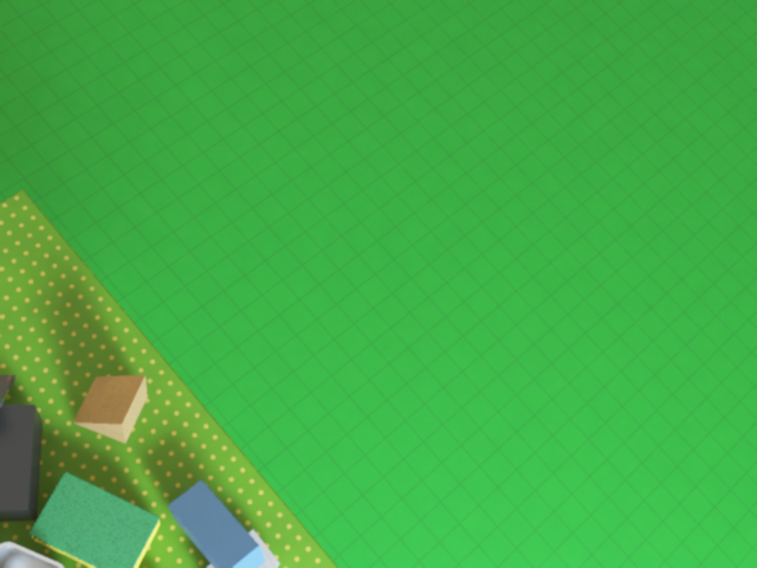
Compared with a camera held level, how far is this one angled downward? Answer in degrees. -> 66
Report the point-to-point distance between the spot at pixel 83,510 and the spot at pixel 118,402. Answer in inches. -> 4.1
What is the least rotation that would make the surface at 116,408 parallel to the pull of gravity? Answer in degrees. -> 35
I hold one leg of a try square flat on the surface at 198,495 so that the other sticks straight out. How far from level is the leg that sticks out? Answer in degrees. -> 68
